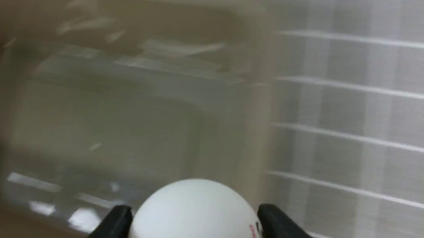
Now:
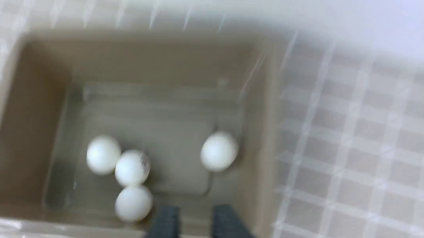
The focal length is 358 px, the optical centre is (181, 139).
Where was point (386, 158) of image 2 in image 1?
out of view
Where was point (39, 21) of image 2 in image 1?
out of view
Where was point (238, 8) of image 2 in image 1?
out of view
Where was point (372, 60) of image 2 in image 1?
out of view
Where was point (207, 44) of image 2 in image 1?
out of view
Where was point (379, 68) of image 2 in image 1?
out of view
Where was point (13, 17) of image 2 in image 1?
out of view
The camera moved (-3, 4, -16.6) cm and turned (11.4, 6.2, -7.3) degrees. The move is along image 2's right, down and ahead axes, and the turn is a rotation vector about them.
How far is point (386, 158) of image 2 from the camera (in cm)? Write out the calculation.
Same point in image 1: out of view, so can't triangulate
Estimated depth ≈ 44.0 cm
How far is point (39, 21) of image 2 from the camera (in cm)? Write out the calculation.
Same point in image 1: out of view, so can't triangulate
Estimated depth ≈ 56.0 cm
